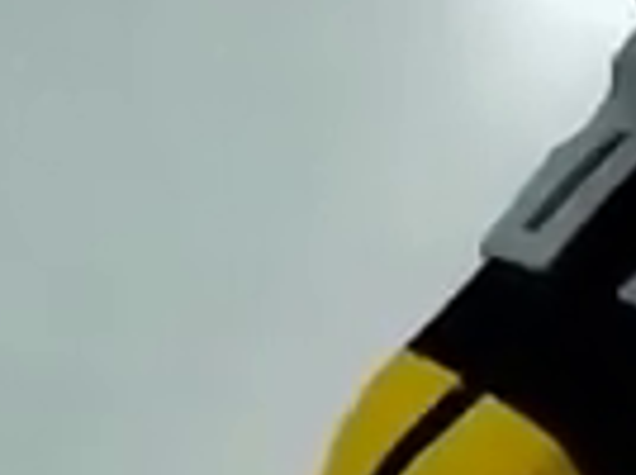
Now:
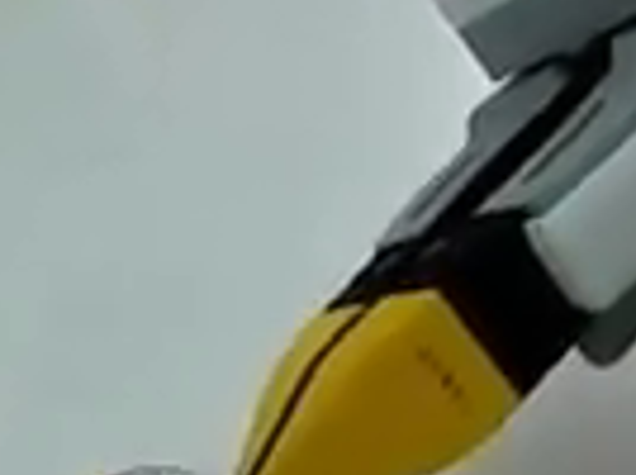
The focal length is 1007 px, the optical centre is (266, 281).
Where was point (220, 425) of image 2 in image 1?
out of view
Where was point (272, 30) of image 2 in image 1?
out of view
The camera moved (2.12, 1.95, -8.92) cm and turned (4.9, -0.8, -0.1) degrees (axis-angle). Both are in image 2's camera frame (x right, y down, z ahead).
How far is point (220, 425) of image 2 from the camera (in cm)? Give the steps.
Same point in image 1: out of view, so can't triangulate
Depth ≈ 26.7 cm
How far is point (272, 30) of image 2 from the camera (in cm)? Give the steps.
Same point in image 1: out of view, so can't triangulate
Depth ≈ 50.7 cm
